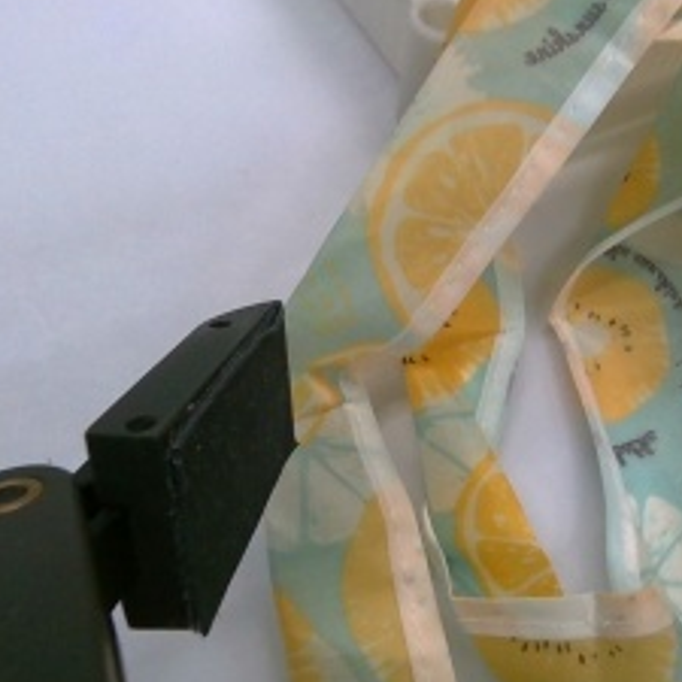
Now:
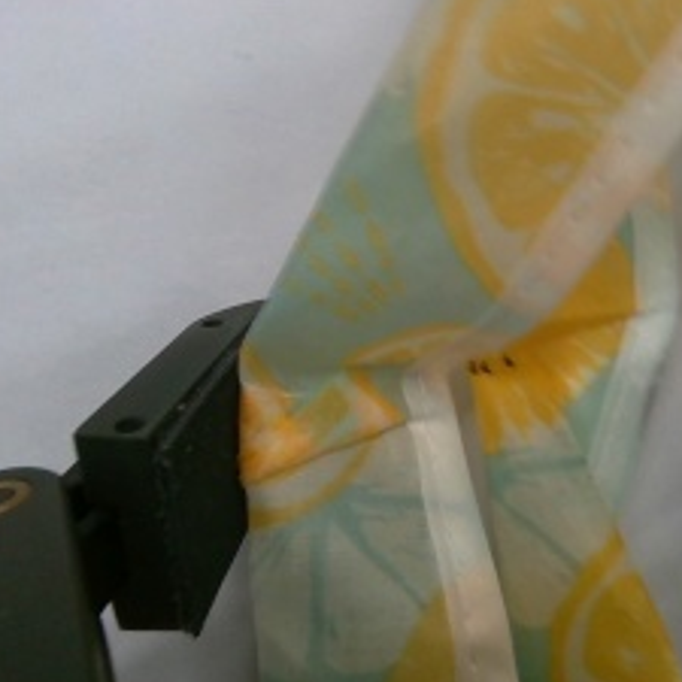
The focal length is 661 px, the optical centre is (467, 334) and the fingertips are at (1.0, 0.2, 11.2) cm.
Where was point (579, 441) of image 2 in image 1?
[469, 403]
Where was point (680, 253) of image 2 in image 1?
[526, 296]
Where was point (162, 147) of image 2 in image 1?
[188, 231]
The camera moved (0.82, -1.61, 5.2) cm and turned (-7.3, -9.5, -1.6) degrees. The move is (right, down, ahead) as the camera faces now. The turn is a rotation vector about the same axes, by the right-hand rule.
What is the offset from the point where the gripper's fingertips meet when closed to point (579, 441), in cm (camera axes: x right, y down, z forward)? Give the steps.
Match in image 1: (469, 403)
Lens distortion: small
Corrected for the turn = (469, 403) rotated by (7.3, 9.5, 1.6) degrees = (579, 320)
Shift in y = 320 - 441 = -121 px
Pixels from centre = 320 - 334 = -14 px
Depth = (focal length * move down - pixels from centre * move ahead) / shift = (661 * (-1.61) - (-14) * 5.2) / (-121) = (-1064.21 - (-72.8)) / (-121) = -991.41 / (-121) = 8.2 cm
Right of the camera = (x - centre x) * depth / focal length = (579 - 467) * 8.2 / 661 = 1.4 cm
Down from the camera = (y - centre y) * depth / focal length = (441 - 334) * 8.2 / 661 = 1.3 cm
Offset = (right, down, depth) - fingertips = (1.4, 1.3, 8.2) - (1.0, 0.2, 11.2) = (0.4, 1.1, -3.0) cm
Is that point where the fingertips would close? maybe
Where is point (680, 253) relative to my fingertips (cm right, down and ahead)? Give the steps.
Match in image 1: (526, 296)
Lens distortion: small
Corrected for the turn = (526, 296) rotated by (7.3, 9.5, 1.6) degrees = (643, 211)
Shift in y = 211 - 253 = -42 px
Pixels from centre = 211 - 334 = -123 px
Depth = (focal length * move down - pixels from centre * move ahead) / shift = (661 * (-1.61) - (-123) * 5.2) / (-42) = (-1064.21 - (-639.6)) / (-42) = -424.61 / (-42) = 10.1 cm
Right of the camera = (x - centre x) * depth / focal length = (680 - 467) * 10.1 / 661 = 3.3 cm
Down from the camera = (y - centre y) * depth / focal length = (253 - 334) * 10.1 / 661 = -1.2 cm
Offset = (right, down, depth) - fingertips = (3.3, -1.2, 10.1) - (1.0, 0.2, 11.2) = (2.3, -1.4, -1.1) cm
Is that point where the fingertips would close? maybe
